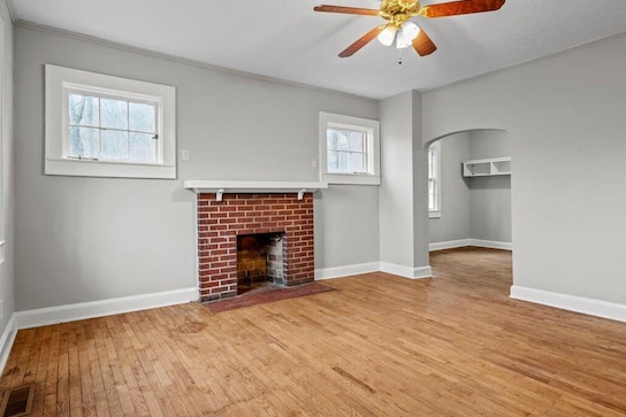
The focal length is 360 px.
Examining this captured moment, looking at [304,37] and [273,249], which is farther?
[273,249]

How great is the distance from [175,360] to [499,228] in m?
7.21

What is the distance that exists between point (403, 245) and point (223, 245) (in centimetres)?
258

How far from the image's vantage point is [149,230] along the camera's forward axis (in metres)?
3.56

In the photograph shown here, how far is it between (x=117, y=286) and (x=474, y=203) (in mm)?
7342

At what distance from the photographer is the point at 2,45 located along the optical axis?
2358 mm

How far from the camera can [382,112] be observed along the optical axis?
544 cm

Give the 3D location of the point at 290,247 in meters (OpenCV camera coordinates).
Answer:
(-0.29, 0.49, 4.52)

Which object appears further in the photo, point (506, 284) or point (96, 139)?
point (506, 284)

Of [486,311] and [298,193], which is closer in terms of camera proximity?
[486,311]

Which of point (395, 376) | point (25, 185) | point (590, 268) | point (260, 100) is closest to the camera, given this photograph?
point (395, 376)

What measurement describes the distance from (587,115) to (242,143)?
3.56m

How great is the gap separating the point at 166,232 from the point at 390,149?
11.0ft

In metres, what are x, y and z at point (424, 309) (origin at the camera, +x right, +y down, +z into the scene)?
(1.10, 1.00, 3.64)

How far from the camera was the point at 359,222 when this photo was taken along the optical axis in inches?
208

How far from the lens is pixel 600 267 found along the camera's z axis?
138 inches

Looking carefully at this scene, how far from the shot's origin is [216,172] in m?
4.00

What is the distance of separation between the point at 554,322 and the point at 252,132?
3602mm

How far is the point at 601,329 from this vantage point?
3178 mm

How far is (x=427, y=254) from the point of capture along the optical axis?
5235mm

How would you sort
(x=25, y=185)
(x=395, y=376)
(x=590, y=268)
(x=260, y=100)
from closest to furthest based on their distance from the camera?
(x=395, y=376)
(x=25, y=185)
(x=590, y=268)
(x=260, y=100)

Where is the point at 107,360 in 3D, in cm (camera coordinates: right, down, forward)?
(-142, 105, 244)

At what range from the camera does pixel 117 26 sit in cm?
298
